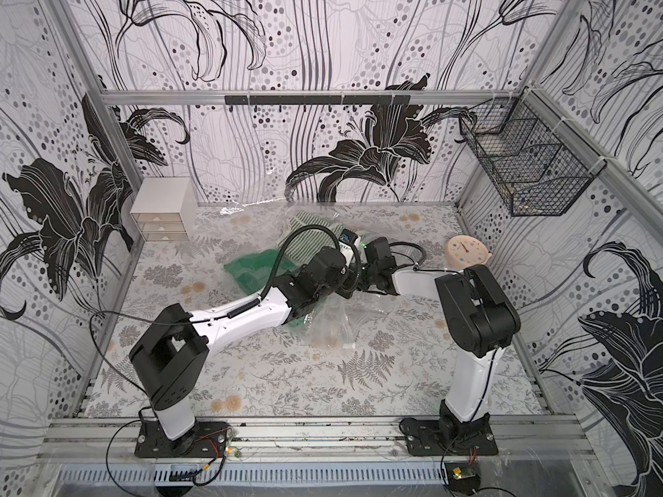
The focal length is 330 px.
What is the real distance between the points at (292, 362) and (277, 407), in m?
0.114
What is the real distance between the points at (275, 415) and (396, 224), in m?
0.736
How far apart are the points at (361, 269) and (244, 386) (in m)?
0.431
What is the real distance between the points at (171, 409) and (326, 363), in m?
0.432
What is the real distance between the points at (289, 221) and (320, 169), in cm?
21.9
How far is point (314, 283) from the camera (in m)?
0.627
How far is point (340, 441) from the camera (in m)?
0.756
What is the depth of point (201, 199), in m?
1.255
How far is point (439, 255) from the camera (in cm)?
108.5
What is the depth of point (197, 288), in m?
1.012
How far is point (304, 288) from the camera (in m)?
0.647
